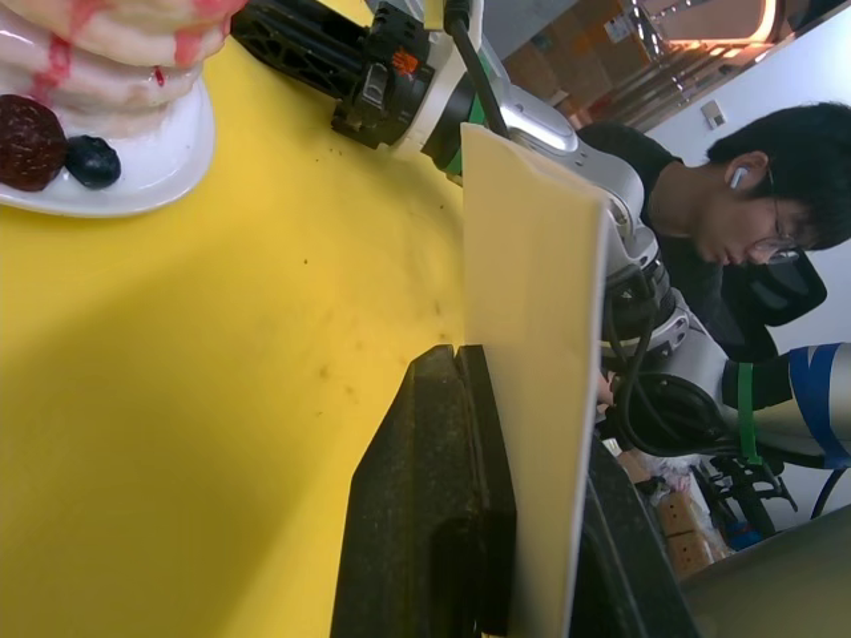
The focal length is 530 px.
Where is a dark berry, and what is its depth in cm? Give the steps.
Location: (93, 162)
Endpoints: (93, 137), (93, 189)
Size in pixels = 189 - 137 = 52 px
Physical size ≈ 1.3 cm
Depth = focal length × physical size / size in pixels = 530 × 1.3 / 52 = 13.2 cm
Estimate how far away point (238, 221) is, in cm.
19.4
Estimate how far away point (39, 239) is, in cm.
13.3
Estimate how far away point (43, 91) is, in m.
0.123
